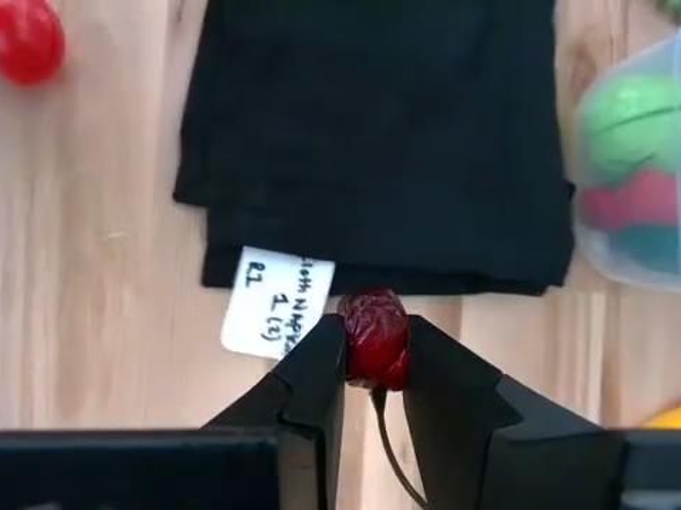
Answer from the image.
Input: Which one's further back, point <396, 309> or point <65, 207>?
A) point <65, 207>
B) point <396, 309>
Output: A
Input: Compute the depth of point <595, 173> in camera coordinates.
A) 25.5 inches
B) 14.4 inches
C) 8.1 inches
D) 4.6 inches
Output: C
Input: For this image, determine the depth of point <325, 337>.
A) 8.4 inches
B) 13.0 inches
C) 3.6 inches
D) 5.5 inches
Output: C
